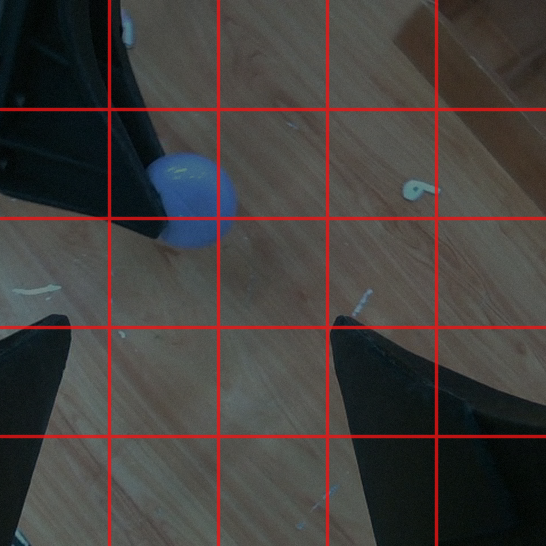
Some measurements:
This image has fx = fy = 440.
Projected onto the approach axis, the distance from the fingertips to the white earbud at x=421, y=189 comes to 20.2 centimeters.
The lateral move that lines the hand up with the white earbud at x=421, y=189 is 17.2 centimeters right.
